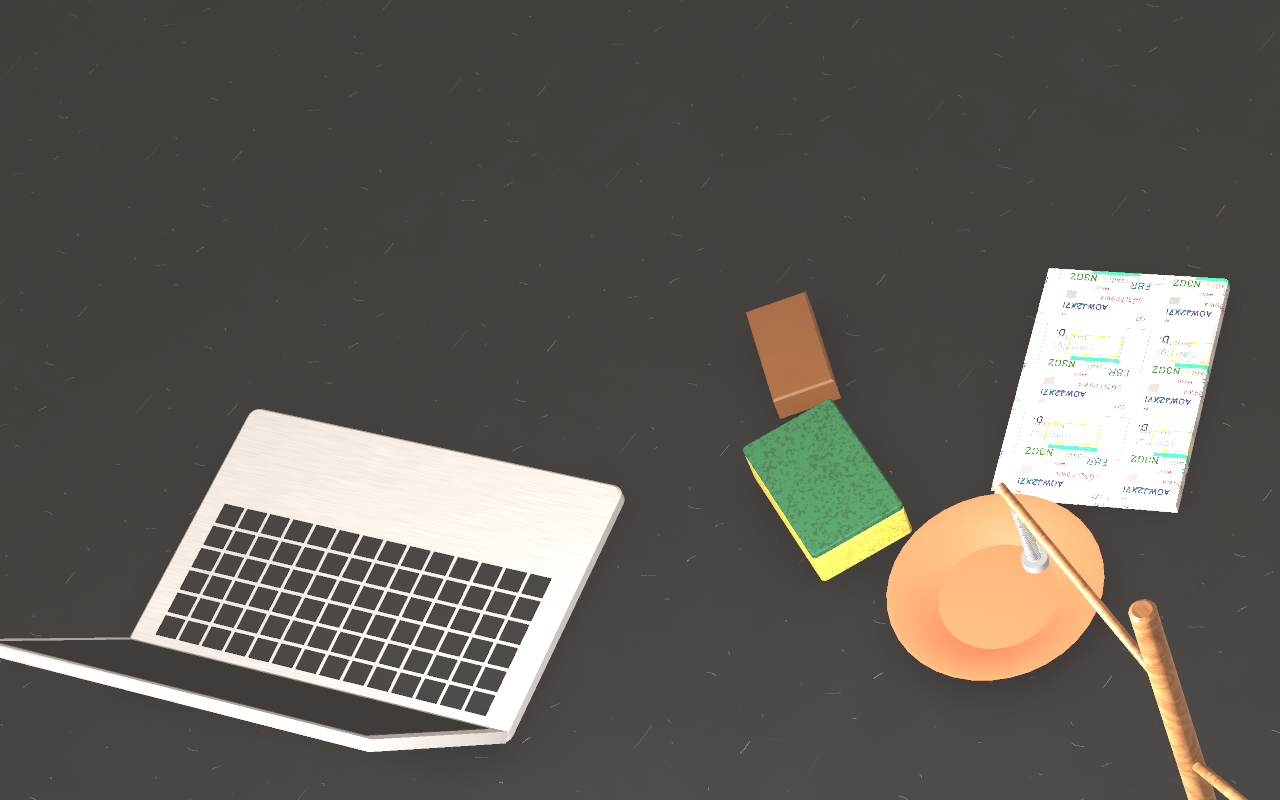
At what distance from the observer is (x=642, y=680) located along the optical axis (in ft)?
8.972

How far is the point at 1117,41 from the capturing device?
294.3 cm

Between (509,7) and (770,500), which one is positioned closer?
(770,500)

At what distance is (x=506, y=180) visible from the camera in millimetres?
3022

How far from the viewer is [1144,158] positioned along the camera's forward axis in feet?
9.434

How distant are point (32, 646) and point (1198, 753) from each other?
83.7 centimetres

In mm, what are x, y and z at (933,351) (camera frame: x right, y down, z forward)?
(202, -33, 2828)

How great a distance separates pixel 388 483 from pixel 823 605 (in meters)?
0.339

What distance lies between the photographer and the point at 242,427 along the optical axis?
9.637 ft

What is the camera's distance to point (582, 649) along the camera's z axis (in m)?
2.762

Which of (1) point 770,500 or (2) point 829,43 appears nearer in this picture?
(1) point 770,500

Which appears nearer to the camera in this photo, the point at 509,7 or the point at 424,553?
the point at 424,553

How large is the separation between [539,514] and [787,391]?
19.0 centimetres

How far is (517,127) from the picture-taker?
10.003ft

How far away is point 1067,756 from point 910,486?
0.245 meters

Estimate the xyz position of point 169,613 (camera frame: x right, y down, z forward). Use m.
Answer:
(-0.327, 0.148, 2.858)

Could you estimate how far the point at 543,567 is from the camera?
9.170 feet
